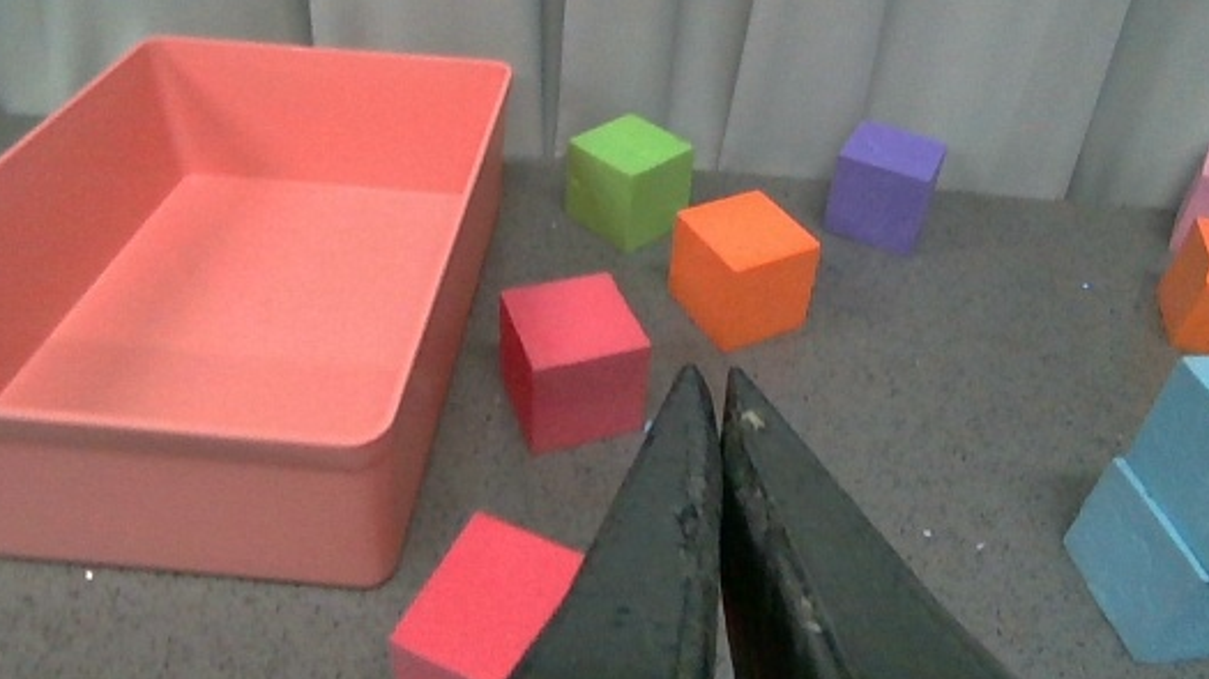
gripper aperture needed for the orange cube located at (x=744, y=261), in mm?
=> The orange cube located at (x=744, y=261): about 93 mm.
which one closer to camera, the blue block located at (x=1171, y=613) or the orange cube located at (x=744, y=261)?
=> The blue block, it seems.
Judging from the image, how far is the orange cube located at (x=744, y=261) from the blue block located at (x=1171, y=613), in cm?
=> That's roughly 24.5 cm.
